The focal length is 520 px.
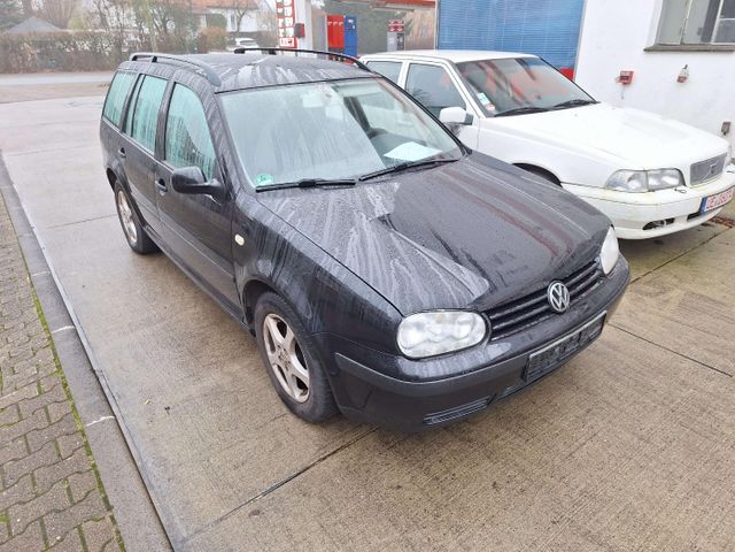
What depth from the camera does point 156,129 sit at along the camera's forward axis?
11.4 feet

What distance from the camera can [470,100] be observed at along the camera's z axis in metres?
4.74

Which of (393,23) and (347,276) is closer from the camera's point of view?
(347,276)

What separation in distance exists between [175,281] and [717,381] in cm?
379

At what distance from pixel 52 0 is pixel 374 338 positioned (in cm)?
5050

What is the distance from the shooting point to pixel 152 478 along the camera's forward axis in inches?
93.5

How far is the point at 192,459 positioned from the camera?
2.47 m

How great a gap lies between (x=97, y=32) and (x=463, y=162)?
3548 cm

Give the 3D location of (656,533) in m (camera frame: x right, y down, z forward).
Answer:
(1.13, 1.01, 2.04)

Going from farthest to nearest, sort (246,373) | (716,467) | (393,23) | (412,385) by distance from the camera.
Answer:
(393,23), (246,373), (716,467), (412,385)

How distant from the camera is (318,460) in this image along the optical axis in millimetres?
2438

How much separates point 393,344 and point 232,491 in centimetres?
104

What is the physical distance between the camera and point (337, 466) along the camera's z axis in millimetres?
2406

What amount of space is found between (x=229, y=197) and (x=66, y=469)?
151 centimetres

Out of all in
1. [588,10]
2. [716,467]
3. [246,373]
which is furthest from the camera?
[588,10]

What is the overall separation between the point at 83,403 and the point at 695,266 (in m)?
4.49

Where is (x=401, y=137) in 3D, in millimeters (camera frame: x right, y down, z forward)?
(211, -861, 3230)

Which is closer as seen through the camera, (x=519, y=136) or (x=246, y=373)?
(x=246, y=373)

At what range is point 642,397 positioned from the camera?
276 centimetres

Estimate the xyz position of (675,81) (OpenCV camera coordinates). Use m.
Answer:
(4.09, -2.58, 6.89)

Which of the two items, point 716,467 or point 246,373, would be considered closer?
point 716,467

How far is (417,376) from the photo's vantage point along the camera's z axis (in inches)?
76.5

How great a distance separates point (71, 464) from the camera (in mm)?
2468
